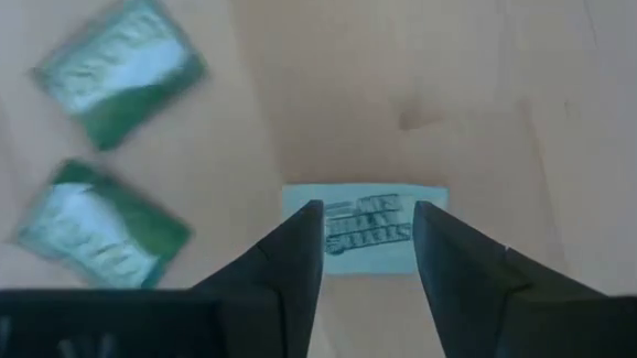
Need to know how long the green sachet at (94, 227) is before moving on.
(1) 5 cm
(2) 3 cm
-> (1) 5 cm
Tell me the distance from the viewpoint to the green sachet at (94, 227).
(1) 13 cm
(2) 27 cm
-> (1) 13 cm
